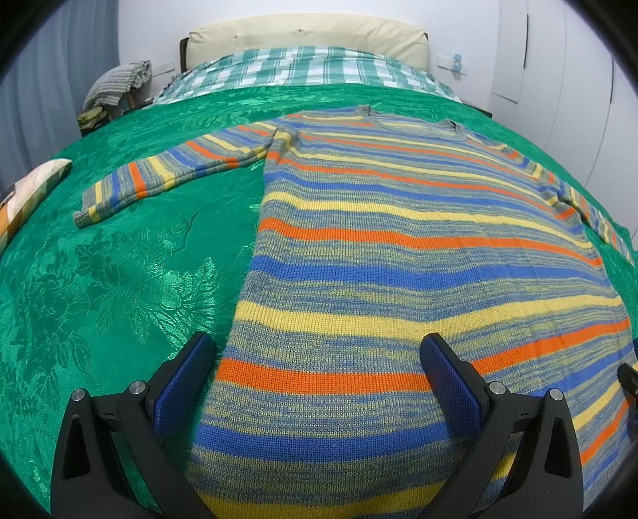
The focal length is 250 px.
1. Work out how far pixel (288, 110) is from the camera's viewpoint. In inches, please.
13.9 in.
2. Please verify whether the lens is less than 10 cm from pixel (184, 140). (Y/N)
N.
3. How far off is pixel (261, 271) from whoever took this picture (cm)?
11.4 cm.
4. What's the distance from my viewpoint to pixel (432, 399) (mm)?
81 mm.
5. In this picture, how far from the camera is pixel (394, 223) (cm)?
14.4 cm.
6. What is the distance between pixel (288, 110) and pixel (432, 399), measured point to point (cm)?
42.5 cm.
